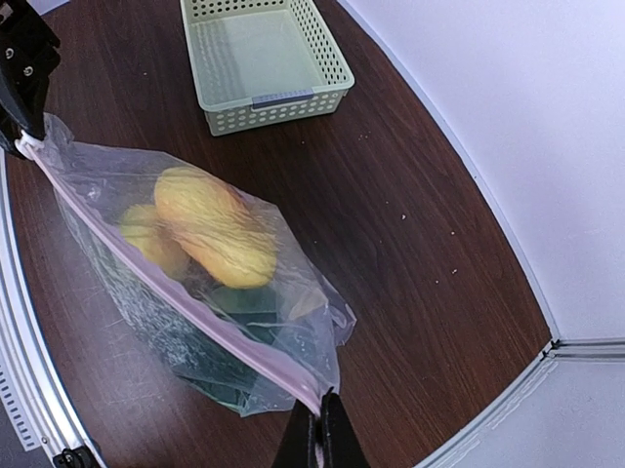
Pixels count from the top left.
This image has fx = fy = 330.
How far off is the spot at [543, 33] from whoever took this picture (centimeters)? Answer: About 31.0 cm.
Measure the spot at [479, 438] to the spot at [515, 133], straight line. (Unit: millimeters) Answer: About 483 mm.
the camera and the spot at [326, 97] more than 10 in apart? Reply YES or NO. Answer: YES.
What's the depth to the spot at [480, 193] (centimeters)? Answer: About 51.1 cm.
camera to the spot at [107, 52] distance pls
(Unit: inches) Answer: About 17.9 in.
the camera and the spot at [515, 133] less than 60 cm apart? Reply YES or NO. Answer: YES.
